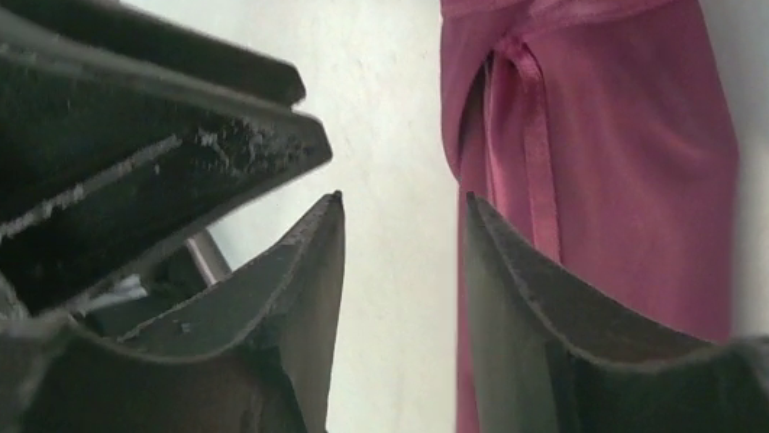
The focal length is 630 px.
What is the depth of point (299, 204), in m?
0.324
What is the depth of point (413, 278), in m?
0.263
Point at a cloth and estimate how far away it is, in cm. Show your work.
Pixel: (590, 141)
Edge pixels: (449, 163), (730, 122)
Size in pixels = √((730 − 449)² + (163 − 122)²) = 284 px
Real size ≈ 8.9 cm
Depth = focal length × real size ÷ size in pixels = 630 × 8.9 ÷ 284 = 19.7 cm
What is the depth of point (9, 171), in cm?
13.7
